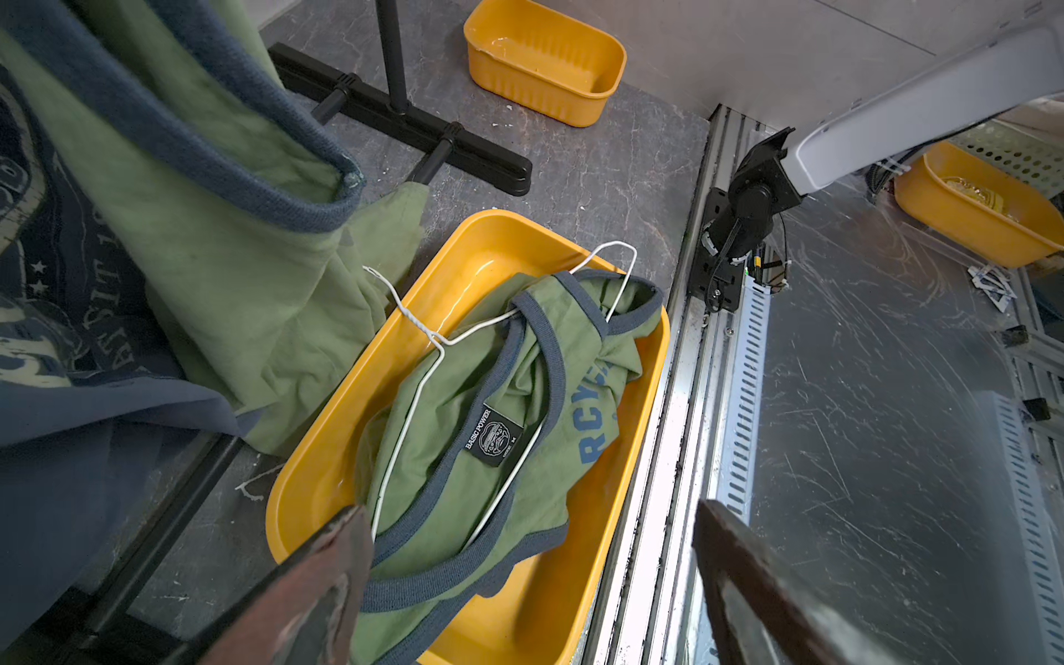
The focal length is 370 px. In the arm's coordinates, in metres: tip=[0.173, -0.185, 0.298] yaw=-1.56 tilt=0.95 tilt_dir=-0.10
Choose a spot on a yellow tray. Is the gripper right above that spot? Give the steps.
Yellow tray: pixel (518, 627)
Spot straight below the gripper: (489, 525)
Gap right in the picture ≈ 0.032 m
Gap up in the picture ≈ -0.071 m
Picture right, in the arm's axes = (cos(yaw), sin(yaw)) = (cos(-1.56), sin(-1.56)) = (0.011, -1.000)
Picture up, in the arm's axes = (-sin(yaw), cos(yaw)) = (1.000, 0.011)
Move = gap right × picture right + gap up × picture up = 0.032 × (0.011, -1.000) + (-0.071) × (1.000, 0.011) = (-0.071, -0.033) m
Goal = tip + move = (0.173, -0.185) + (-0.071, -0.033) = (0.102, -0.218) m
Length of the move = √((-0.071)² + (-0.033)²) = 0.078 m
Lined up (within 0.02 m)? 0.078 ≥ 0.02, so no
